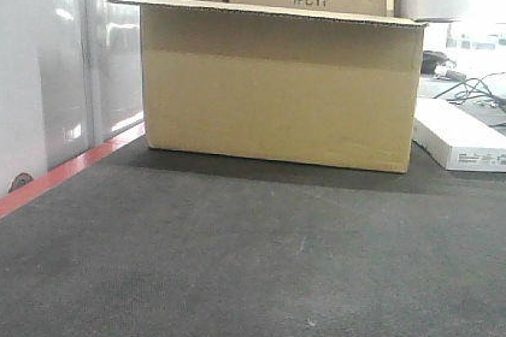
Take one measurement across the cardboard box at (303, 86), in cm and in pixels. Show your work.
True size: about 45.2 cm
Opposite edges: (142, 71), (415, 97)
Size in the image = sqrt((415 - 142)^2 + (97 - 71)^2) = 274 px
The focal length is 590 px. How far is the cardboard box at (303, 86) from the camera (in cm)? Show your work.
Depth = focal length * true size / size in the image = 590 * 45.2 / 274 = 97.3 cm
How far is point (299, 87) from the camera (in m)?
0.973
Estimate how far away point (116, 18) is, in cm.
116.6
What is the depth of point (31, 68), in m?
0.859
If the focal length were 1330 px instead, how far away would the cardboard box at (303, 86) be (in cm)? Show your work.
Depth = focal length * true size / size in the image = 1330 * 45.2 / 274 = 219.4 cm
